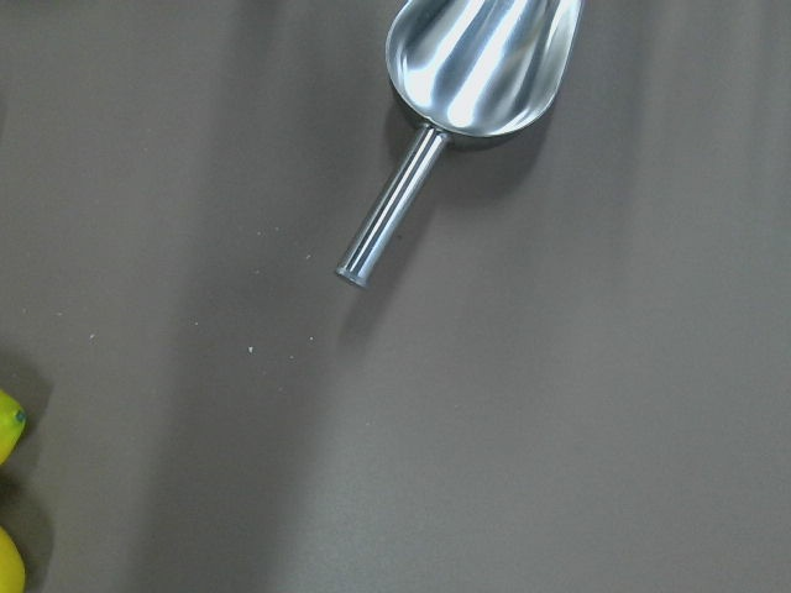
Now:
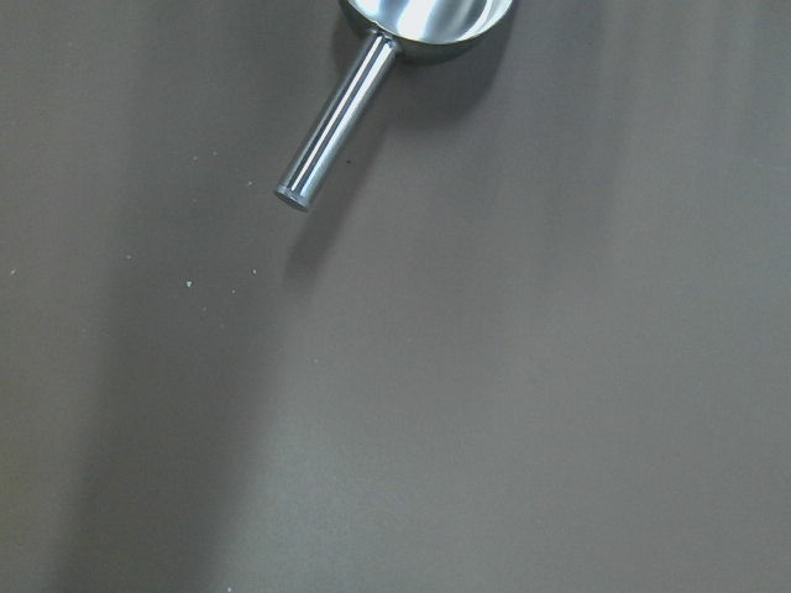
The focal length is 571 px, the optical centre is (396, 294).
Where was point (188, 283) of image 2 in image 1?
[250, 349]
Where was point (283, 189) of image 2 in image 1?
[343, 270]
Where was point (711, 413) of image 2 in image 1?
[755, 482]
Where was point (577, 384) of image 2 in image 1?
[620, 452]
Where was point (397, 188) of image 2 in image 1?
[445, 261]
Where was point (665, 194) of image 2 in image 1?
[705, 267]
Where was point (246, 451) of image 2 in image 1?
[300, 510]
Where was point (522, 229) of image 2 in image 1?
[565, 300]
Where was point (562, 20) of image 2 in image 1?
[602, 103]
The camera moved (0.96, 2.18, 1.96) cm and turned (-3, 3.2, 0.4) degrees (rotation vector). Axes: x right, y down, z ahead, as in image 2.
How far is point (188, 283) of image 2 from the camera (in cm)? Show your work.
Same point in image 1: (250, 349)
Lens distortion: small
With the camera's turn undone = (250, 349) rotated by (3, -3.2, -0.4) degrees = (216, 321)
Parallax in y = 321 - 283 = 38 px
Pixels from centre = 321 - 294 = 27 px
Depth = (focal length * move down - pixels from centre * move ahead) / parallax = (571 * 2.18 - 27 * 1.96) / 38 = (1244.78 - 52.92) / 38 = 1191.86 / 38 = 31.4 cm
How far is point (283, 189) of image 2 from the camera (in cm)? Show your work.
Same point in image 1: (343, 270)
Lens distortion: small
With the camera's turn undone = (343, 270) rotated by (3, -3.2, -0.4) degrees = (310, 240)
Parallax in y = 240 - 189 = 51 px
Pixels from centre = 240 - 294 = -54 px
Depth = (focal length * move down - pixels from centre * move ahead) / parallax = (571 * 2.18 - (-54) * 1.96) / 51 = (1244.78 - (-105.84)) / 51 = 1350.62 / 51 = 26.5 cm
